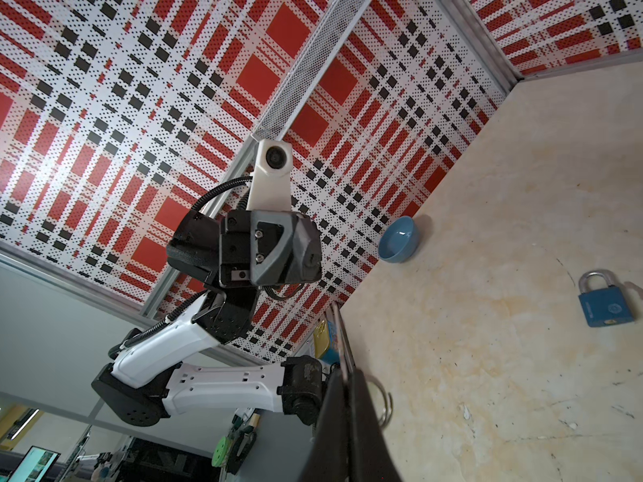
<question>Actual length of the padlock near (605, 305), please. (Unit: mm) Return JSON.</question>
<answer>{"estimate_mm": 66}</answer>
